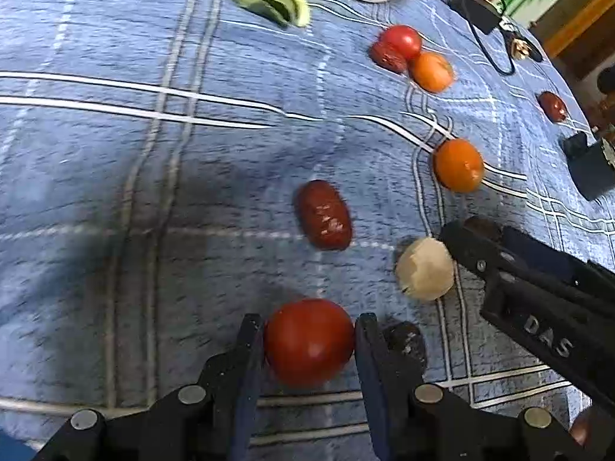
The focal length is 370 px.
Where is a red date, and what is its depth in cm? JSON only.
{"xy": [323, 213], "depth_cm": 15.2}
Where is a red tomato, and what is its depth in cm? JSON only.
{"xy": [310, 336], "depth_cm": 11.0}
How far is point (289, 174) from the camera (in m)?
0.165
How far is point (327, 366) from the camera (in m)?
0.110
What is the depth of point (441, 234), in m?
0.189
